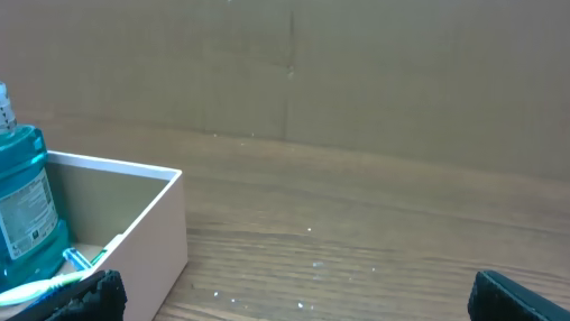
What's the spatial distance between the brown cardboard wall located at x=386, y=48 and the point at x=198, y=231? 0.380 meters or so.
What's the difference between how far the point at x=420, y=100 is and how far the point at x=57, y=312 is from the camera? 0.497 meters.
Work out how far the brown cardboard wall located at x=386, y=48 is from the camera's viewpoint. Estimated at 0.547 meters.
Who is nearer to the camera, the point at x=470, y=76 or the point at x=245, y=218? The point at x=245, y=218, it seems.
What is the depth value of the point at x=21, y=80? Its depth is about 0.684 meters.
